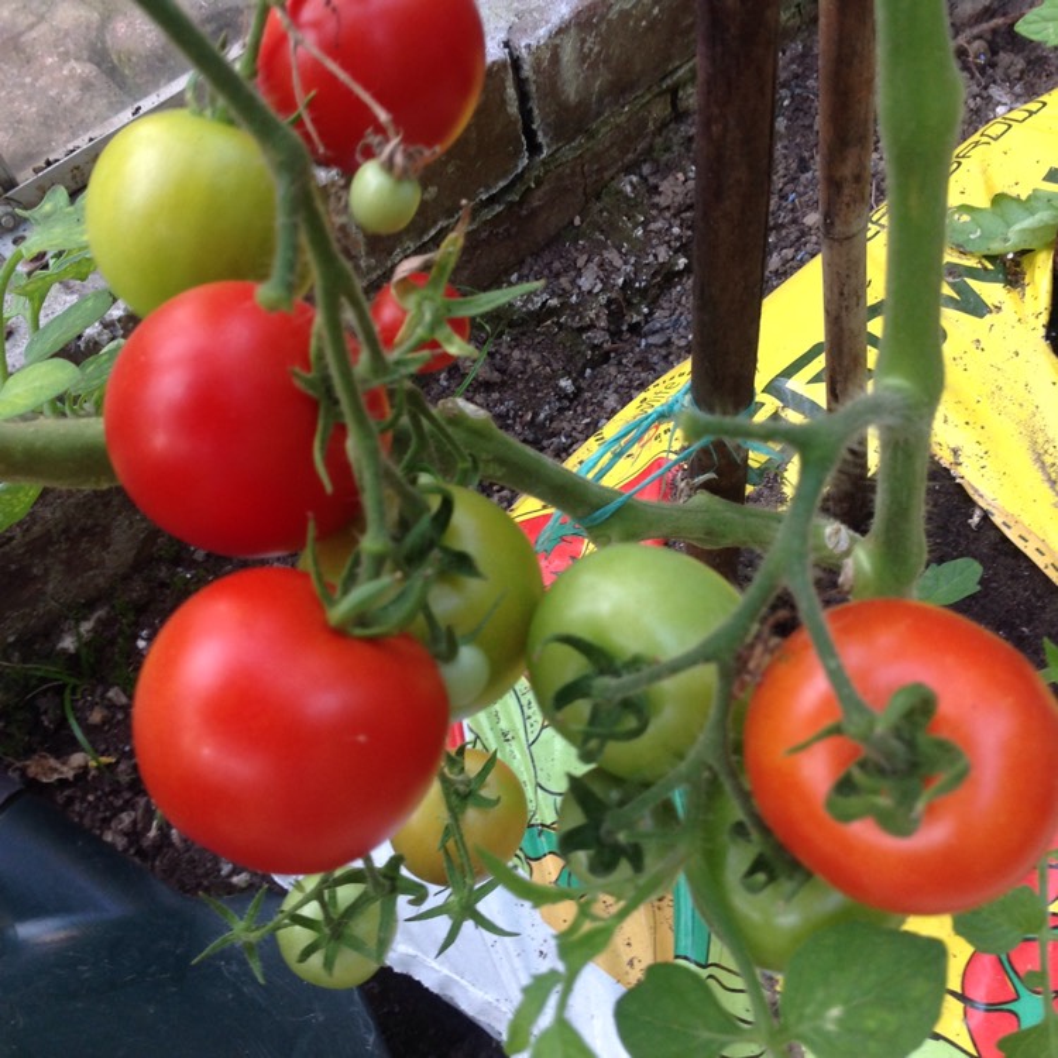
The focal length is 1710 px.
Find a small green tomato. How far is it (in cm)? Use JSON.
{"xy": [382, 199], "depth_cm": 35.4}
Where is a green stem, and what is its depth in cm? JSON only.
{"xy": [615, 502], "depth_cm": 46.2}
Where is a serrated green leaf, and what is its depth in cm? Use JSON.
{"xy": [68, 325], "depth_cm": 47.2}
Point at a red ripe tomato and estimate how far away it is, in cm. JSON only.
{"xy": [285, 725], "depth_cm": 32.4}
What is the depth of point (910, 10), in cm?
36.0
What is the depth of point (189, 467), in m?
0.33
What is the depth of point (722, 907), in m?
0.35
